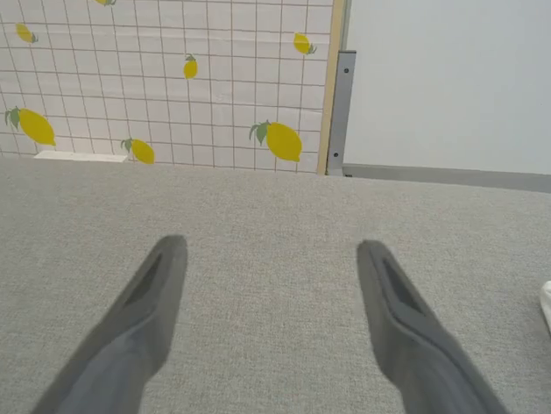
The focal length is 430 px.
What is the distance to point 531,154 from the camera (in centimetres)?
112.1

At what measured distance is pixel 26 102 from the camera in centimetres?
96.7

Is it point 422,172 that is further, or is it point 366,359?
point 422,172

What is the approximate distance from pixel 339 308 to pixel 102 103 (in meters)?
0.847

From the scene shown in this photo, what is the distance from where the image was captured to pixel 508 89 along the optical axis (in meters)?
1.035

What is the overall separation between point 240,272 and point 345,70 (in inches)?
29.38

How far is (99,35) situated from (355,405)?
0.897m

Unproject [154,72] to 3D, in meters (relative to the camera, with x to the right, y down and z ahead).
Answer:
(-0.258, -0.288, 0.919)

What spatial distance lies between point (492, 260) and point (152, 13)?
787 millimetres

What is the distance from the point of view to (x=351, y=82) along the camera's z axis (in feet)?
3.236

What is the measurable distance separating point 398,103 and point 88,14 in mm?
719

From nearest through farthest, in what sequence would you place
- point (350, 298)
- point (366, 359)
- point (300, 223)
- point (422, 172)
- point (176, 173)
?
1. point (366, 359)
2. point (350, 298)
3. point (300, 223)
4. point (176, 173)
5. point (422, 172)

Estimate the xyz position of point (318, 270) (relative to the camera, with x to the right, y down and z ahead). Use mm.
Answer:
(33, 48, 329)

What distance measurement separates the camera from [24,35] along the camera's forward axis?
0.891 m

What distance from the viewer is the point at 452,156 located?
113.1 centimetres

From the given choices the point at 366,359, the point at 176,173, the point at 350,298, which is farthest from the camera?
the point at 176,173

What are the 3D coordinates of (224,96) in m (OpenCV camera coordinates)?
(-0.109, -0.240, 0.938)

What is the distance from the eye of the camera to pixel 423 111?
106.9cm

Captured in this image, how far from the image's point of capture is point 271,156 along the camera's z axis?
1005 mm

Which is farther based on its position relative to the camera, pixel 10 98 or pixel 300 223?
pixel 10 98

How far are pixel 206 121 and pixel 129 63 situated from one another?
0.203m

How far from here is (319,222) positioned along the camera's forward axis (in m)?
0.392

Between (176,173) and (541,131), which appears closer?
(176,173)
